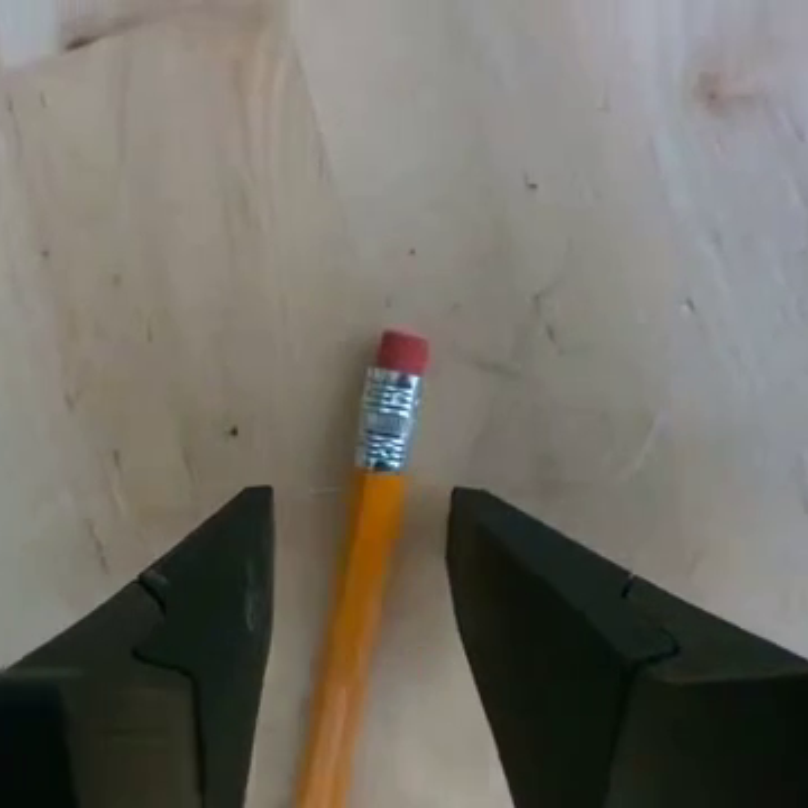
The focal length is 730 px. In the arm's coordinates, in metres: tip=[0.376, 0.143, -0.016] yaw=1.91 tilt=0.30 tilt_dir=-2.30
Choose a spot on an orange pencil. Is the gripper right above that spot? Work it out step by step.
Orange pencil: pixel (391, 380)
Spot straight below the gripper: (376, 522)
Gap right in the picture ≈ 0.001 m
Gap up in the picture ≈ 0.022 m
Picture right, in the arm's axes = (cos(yaw), sin(yaw)) = (cos(1.91), sin(1.91)) = (-0.333, 0.943)
Picture up, in the arm's axes = (-sin(yaw), cos(yaw)) = (-0.943, -0.333)
Move = gap right × picture right + gap up × picture up = 0.001 × (-0.333, 0.943) + 0.022 × (-0.943, -0.333) = (-0.021, -0.006) m
Target = tip + move = (0.376, 0.143) + (-0.021, -0.006) = (0.355, 0.137) m
Length of the move = √((-0.021)² + (-0.006)²) = 0.022 m
Lined up (within 0.02 m)? 0.022 ≥ 0.02, so no
